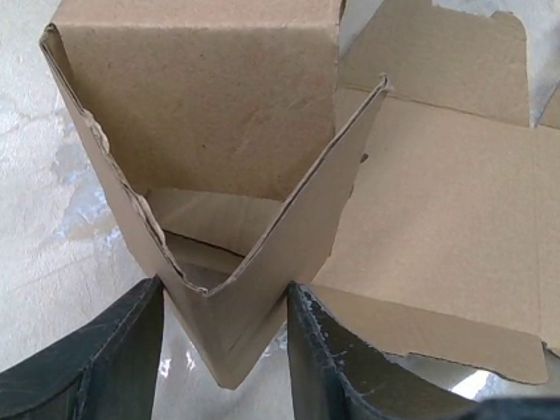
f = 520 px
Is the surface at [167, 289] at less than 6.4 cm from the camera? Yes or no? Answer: no
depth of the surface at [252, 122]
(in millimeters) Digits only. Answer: 123
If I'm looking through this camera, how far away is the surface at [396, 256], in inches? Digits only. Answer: 8.1
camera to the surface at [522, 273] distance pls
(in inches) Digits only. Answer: 8.2
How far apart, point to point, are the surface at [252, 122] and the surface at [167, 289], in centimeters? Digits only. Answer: 5.1
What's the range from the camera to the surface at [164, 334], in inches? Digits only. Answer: 7.6
